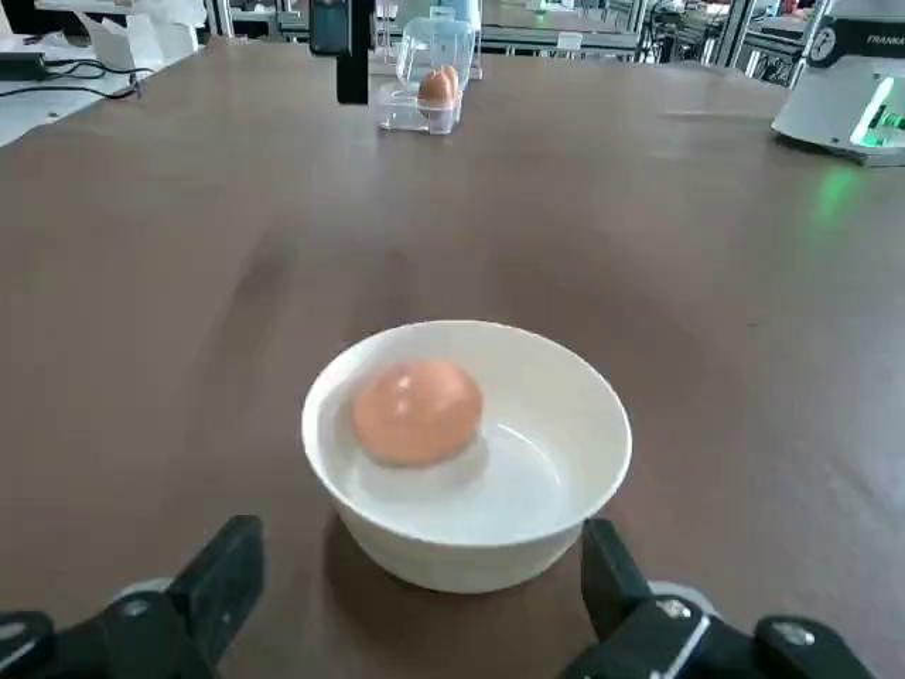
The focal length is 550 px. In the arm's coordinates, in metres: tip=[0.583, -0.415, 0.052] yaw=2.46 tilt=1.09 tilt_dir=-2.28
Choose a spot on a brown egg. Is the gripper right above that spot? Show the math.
Brown egg: at (416, 410)
Going straight down, the gripper lands at: (425, 553)
Offset right in the picture ≈ -0.007 m
Offset up in the picture ≈ 0.066 m
Picture right, in the arm's axes = (cos(yaw), sin(yaw)) = (cos(2.46), sin(2.46)) = (-0.777, 0.630)
Picture up, in the arm's axes = (-sin(yaw), cos(yaw)) = (-0.630, -0.777)
Move = offset right × picture right + offset up × picture up = -0.007 × (-0.777, 0.630) + 0.066 × (-0.630, -0.777) = (-0.036, -0.056) m
Goal = tip + move = (0.583, -0.415) + (-0.036, -0.056) = (0.547, -0.471) m
Length of the move = √((-0.036)² + (-0.056)²) = 0.067 m
Lined up (within 0.02 m)? 0.067 ≥ 0.02, so no
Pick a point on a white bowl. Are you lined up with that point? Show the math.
White bowl: at (478, 522)
Going straight down, the gripper lands at: (425, 553)
Offset right in the picture ≈ 0.019 m
Offset up in the picture ≈ 0.036 m
Picture right, in the arm's axes = (cos(yaw), sin(yaw)) = (cos(2.46), sin(2.46)) = (-0.777, 0.630)
Picture up, in the arm's axes = (-sin(yaw), cos(yaw)) = (-0.630, -0.777)
Move = offset right × picture right + offset up × picture up = 0.019 × (-0.777, 0.630) + 0.036 × (-0.630, -0.777) = (-0.037, -0.016) m
Goal = tip + move = (0.583, -0.415) + (-0.037, -0.016) = (0.546, -0.431) m
Length of the move = √((-0.037)² + (-0.016)²) = 0.040 m
Lined up (within 0.02 m)? 0.040 ≥ 0.02, so no
